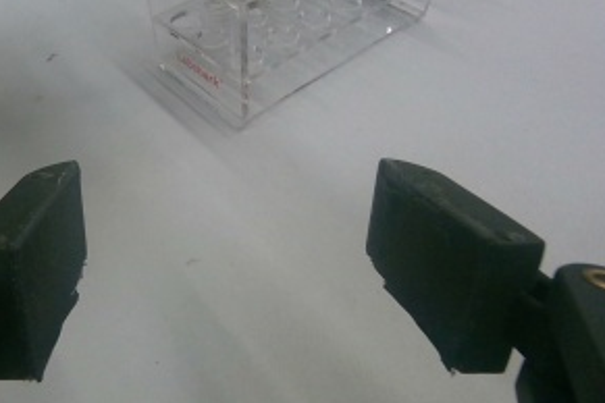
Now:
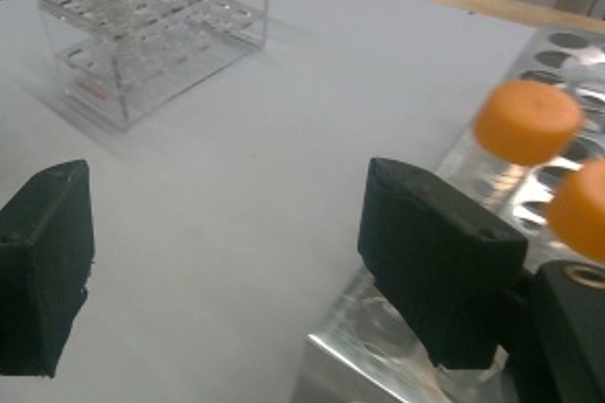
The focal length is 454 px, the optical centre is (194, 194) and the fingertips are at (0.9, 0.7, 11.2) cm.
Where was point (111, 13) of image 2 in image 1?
out of view
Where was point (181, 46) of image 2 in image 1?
[322, 15]
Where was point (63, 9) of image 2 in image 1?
out of view
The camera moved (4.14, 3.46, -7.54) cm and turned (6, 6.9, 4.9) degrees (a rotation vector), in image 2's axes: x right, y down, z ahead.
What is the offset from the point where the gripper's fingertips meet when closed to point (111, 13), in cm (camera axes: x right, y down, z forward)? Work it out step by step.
Match in image 1: out of view, so can't triangulate
Depth ≈ 29.3 cm
Right of the camera = (x - centre x) * depth / focal length = (111 - 194) * 29.3 / 454 = -5.4 cm
Down from the camera = (y - centre y) * depth / focal length = (13 - 194) * 29.3 / 454 = -11.7 cm
From the fingertips = (right, down, depth) - fingertips = (-5.4, -11.7, 29.3) - (0.9, 0.7, 11.2) = (-6.3, -12.4, 18.1) cm
Between the fingers? no
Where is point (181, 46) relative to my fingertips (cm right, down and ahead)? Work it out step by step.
Match in image 1: (322, 15)
Lens distortion: small
Without the rotation = (322, 15) rotated by (-6, -6.9, -4.9) degrees = (249, 64)
Parallax in x = 249 - 181 = 68 px
Pixels from centre = 249 - 194 = 55 px
Depth = (focal length * move right - pixels from centre * move ahead) / parallax = (454 * 4.14 - 55 * (-7.54)) / 68 = (1879.56 - (-414.7)) / 68 = 2294.26 / 68 = 33.7 cm
Right of the camera = (x - centre x) * depth / focal length = (181 - 194) * 33.7 / 454 = -1.0 cm
Down from the camera = (y - centre y) * depth / focal length = (46 - 194) * 33.7 / 454 = -11.0 cm
From the fingertips = (right, down, depth) - fingertips = (-1.0, -11.0, 33.7) - (0.9, 0.7, 11.2) = (-1.9, -11.7, 22.5) cm
Between the fingers? no
